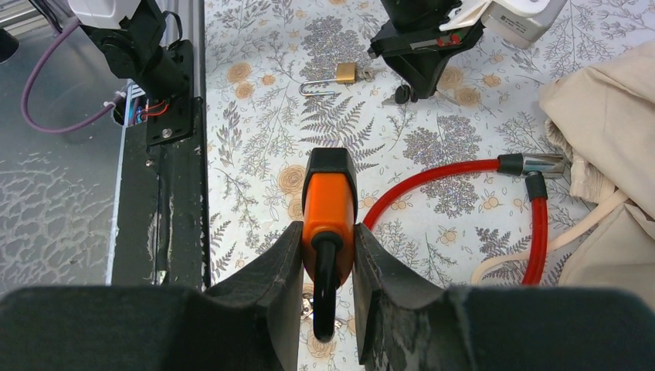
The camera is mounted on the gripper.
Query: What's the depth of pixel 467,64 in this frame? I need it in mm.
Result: 434
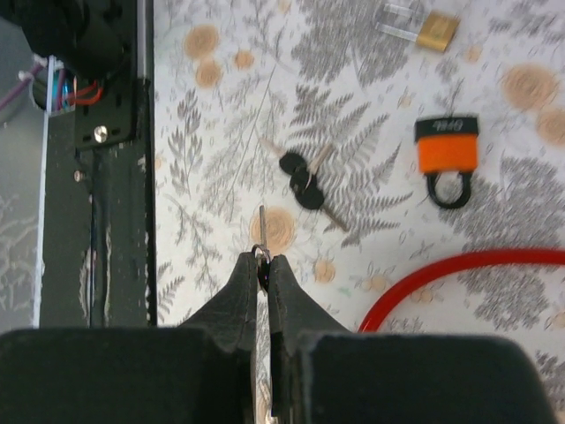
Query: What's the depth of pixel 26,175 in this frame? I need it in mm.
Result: 405
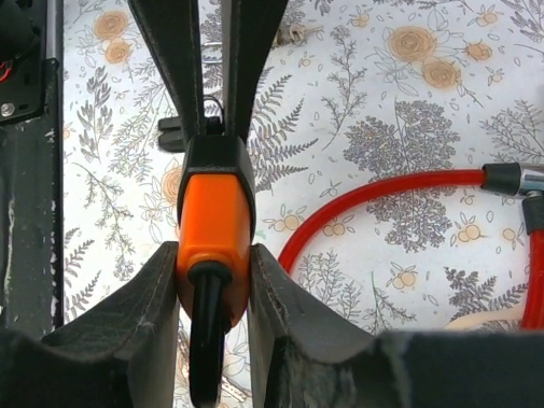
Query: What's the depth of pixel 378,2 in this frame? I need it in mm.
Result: 451
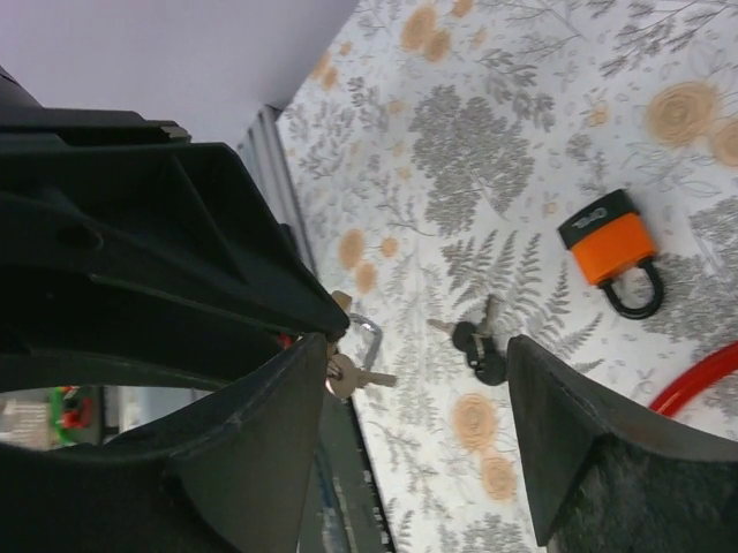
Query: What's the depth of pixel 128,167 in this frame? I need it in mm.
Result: 156
